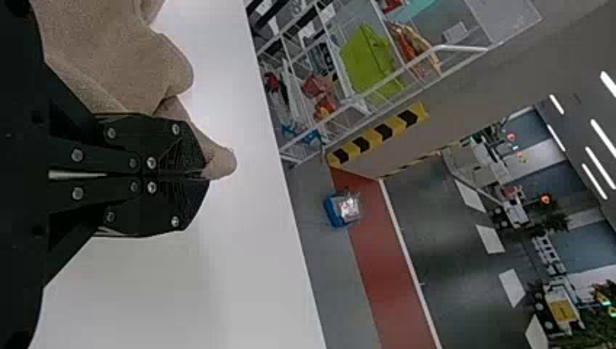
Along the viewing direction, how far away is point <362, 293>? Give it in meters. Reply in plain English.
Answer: 2.03 m from the camera.
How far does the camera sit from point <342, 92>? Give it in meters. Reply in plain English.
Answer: 2.02 m.
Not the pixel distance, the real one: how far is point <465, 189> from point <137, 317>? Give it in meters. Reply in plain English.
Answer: That's roughly 7.09 m.
